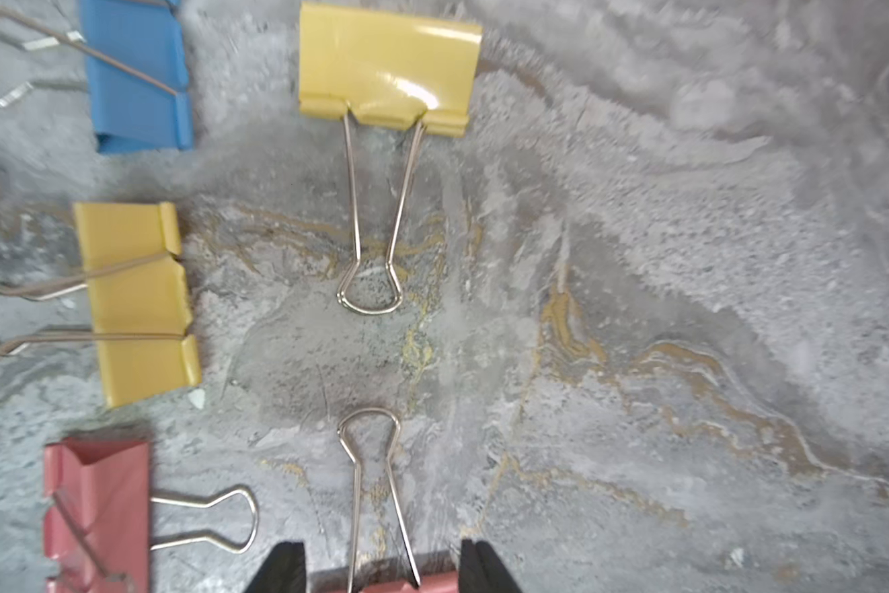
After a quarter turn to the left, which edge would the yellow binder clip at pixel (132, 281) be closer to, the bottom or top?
Bottom

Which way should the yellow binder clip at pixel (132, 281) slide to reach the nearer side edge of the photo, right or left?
Left

